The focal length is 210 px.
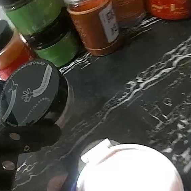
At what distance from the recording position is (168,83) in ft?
0.876

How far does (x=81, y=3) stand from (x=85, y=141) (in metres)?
0.176

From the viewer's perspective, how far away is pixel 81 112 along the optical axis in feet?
0.934

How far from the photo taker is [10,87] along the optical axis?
18.4cm

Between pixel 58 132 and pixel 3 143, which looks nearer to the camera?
pixel 3 143

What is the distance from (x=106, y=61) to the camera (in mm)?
318

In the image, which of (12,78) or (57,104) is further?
(12,78)

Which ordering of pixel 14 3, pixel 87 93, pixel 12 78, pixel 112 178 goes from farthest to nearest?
pixel 87 93
pixel 14 3
pixel 12 78
pixel 112 178

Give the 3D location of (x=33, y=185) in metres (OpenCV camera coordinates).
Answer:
(-0.088, 0.117, 0.252)

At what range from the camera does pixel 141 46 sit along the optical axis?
315mm

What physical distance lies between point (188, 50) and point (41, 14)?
216 mm

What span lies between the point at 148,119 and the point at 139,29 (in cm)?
16.8

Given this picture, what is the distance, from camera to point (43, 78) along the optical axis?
0.574 feet

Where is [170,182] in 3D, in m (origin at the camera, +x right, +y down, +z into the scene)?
(0.038, 0.045, 0.095)

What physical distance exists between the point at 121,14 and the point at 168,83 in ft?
0.453

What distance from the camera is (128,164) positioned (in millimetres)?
106

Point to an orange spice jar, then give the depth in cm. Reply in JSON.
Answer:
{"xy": [96, 16], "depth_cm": 26.1}

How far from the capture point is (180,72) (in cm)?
27.0
